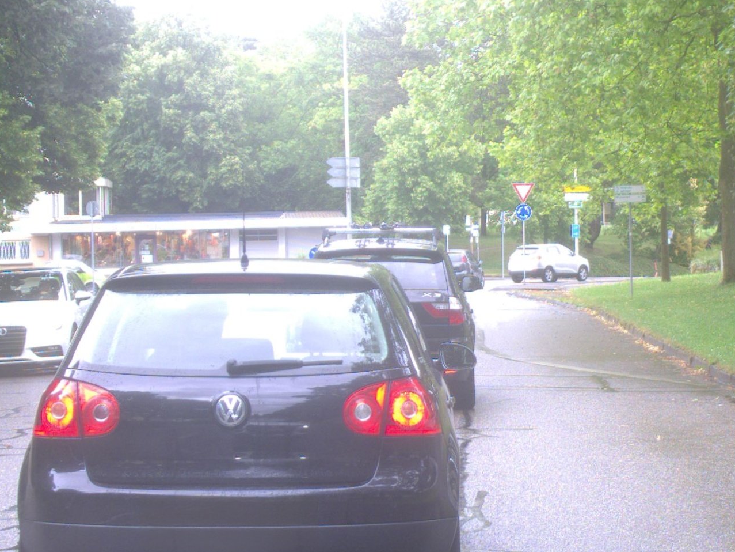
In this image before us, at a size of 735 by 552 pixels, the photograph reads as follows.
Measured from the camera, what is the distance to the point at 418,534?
7.12 m

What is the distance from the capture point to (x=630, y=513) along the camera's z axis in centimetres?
1144

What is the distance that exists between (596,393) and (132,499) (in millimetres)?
14252

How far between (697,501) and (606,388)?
10051 millimetres

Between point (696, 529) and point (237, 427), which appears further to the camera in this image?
point (696, 529)

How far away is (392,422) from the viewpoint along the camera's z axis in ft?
23.6

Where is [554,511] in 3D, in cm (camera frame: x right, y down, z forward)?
(109, 137, 1147)

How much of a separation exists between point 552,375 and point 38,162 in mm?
35512

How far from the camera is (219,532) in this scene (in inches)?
279

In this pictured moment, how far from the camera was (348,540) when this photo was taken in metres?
7.11

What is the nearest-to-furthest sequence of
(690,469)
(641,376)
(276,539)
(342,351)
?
1. (276,539)
2. (342,351)
3. (690,469)
4. (641,376)

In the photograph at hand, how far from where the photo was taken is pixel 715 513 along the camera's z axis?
11306 millimetres

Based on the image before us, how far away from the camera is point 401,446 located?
7.21 meters

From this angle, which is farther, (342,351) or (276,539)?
(342,351)

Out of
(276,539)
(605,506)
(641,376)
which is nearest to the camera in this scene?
(276,539)

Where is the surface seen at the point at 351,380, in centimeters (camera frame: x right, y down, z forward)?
(-6, 38, 720)

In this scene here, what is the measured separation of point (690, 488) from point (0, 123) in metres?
42.3

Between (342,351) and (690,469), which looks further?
(690,469)

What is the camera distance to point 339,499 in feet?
23.7

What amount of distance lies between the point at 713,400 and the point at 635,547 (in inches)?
397

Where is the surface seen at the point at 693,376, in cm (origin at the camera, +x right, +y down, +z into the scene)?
(400, 123, 2408)

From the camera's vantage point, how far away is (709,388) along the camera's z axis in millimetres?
21908

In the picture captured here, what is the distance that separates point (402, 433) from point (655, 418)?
11.0 meters
